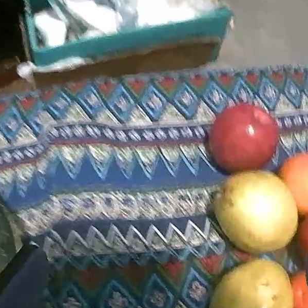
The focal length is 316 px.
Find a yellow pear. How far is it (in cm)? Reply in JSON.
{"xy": [254, 211], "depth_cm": 24.3}
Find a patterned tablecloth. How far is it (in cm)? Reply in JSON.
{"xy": [125, 169], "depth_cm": 30.1}
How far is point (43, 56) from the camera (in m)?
0.434
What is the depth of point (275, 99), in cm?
37.5
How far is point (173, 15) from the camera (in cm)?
51.3
